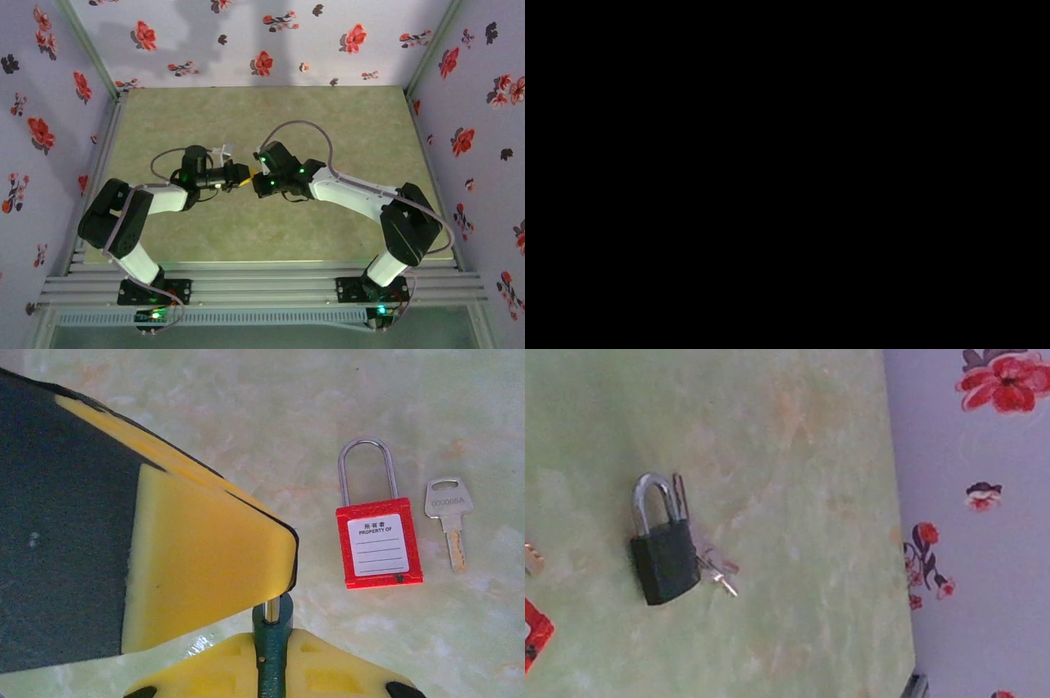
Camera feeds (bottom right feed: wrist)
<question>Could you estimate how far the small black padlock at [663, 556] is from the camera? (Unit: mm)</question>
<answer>~228 millimeters</answer>
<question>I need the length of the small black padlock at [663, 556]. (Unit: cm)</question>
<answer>~5.1 centimeters</answer>
